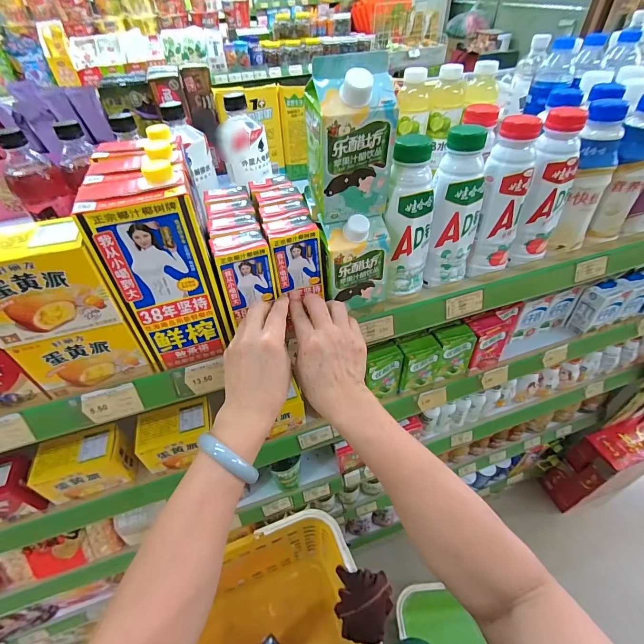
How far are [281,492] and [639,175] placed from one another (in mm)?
807

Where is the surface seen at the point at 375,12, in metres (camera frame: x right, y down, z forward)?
(0.259, -1.486, 1.703)

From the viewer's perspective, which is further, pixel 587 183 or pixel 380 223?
pixel 587 183

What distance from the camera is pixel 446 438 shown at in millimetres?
857

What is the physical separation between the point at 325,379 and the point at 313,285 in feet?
0.394

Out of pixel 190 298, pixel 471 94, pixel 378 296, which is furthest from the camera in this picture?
pixel 471 94

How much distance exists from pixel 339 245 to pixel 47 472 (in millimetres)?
505

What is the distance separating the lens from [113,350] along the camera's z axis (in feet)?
1.221

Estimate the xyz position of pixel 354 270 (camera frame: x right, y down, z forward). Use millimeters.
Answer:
(37, -59, 406)

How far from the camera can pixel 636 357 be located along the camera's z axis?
36.80 inches

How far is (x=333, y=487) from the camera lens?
2.669ft

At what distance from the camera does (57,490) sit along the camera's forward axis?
0.507 metres

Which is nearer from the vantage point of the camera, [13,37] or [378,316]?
[378,316]

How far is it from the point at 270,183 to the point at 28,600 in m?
0.930

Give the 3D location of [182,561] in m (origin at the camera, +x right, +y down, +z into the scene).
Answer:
(-0.107, 0.184, 0.272)

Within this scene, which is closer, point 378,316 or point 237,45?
point 378,316

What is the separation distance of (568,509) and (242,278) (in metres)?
1.535

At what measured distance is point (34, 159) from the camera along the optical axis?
1.508ft

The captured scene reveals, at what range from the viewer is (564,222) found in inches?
19.52

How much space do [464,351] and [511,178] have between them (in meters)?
0.305

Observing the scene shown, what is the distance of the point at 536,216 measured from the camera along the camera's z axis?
0.459 meters

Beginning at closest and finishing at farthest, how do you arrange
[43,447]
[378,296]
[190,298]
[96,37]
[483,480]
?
[190,298]
[378,296]
[43,447]
[483,480]
[96,37]

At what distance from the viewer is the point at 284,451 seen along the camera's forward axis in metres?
0.682
